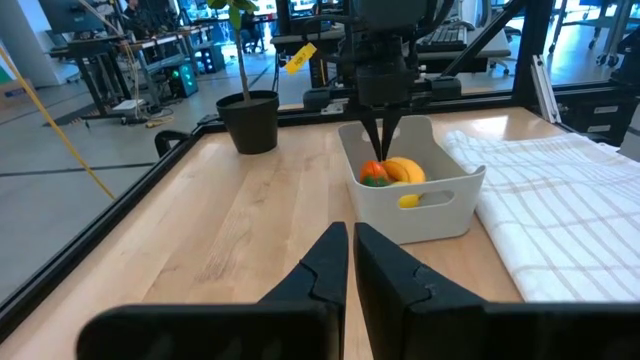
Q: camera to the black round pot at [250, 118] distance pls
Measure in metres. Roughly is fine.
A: 0.59 m
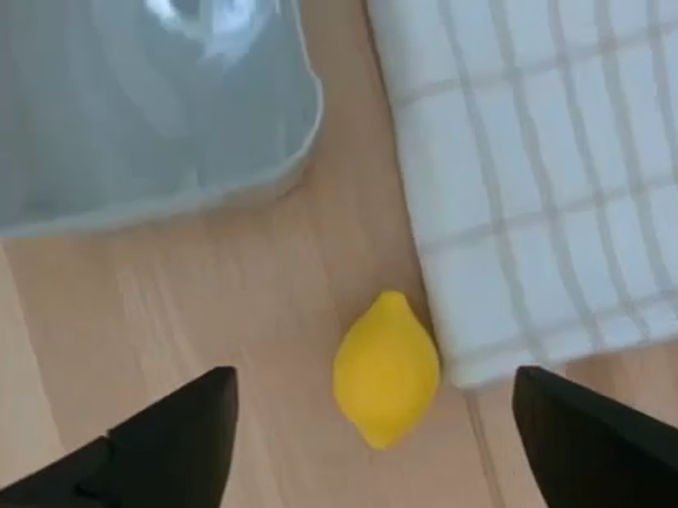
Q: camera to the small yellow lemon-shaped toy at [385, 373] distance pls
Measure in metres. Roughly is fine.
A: 0.21 m
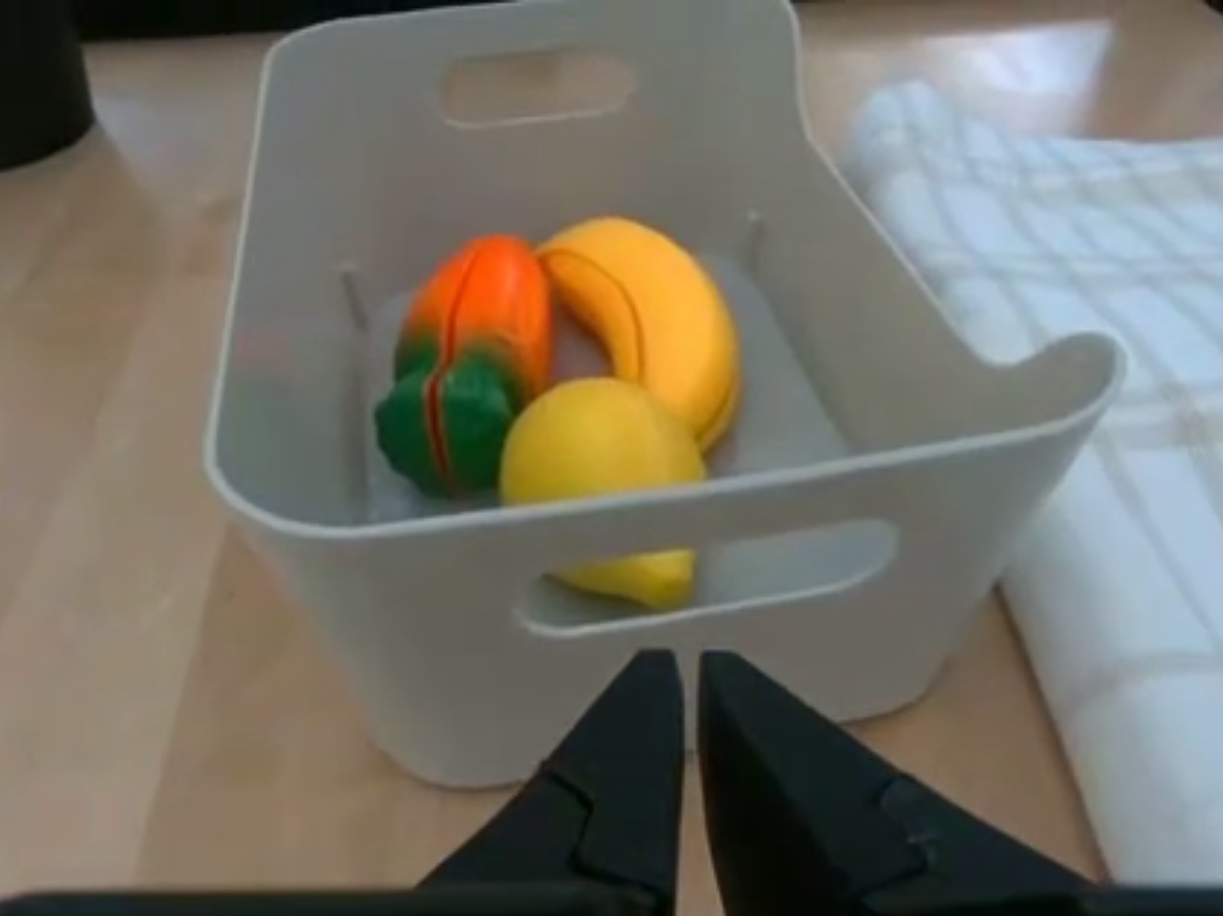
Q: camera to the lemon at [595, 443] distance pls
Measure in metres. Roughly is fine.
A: 0.19 m
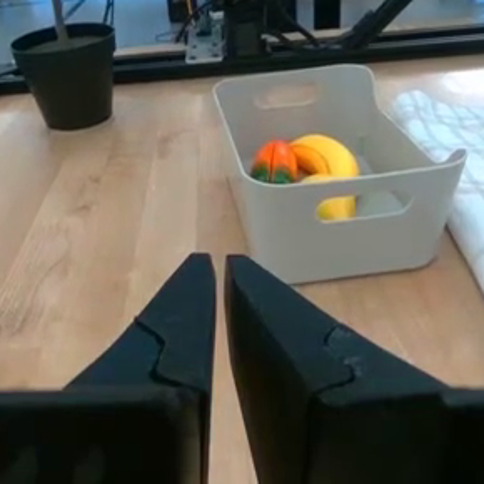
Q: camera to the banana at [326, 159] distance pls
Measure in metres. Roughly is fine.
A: 0.43 m
